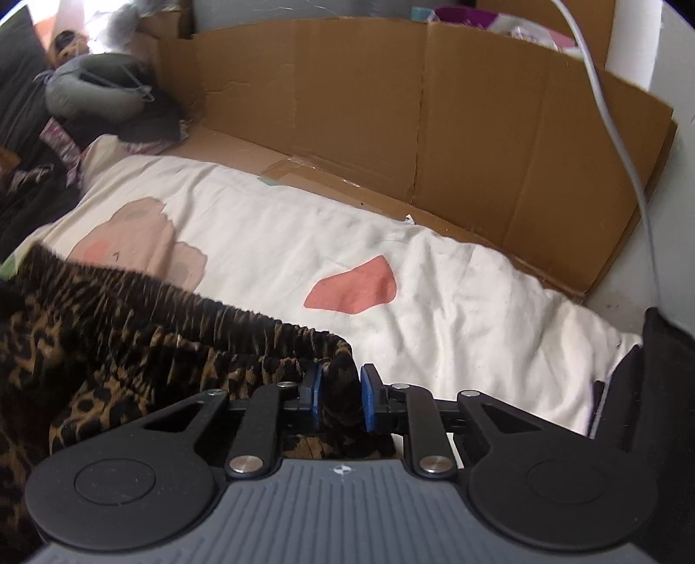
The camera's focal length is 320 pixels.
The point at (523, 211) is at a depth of twenty-seven centimetres.
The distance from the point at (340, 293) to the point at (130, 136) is fifty-six centimetres.
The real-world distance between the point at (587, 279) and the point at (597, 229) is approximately six centimetres.
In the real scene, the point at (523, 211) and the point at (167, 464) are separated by thirty-three centimetres, point to point.
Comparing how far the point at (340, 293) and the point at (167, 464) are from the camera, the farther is the point at (340, 293).
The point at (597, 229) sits twenty-two centimetres from the camera.
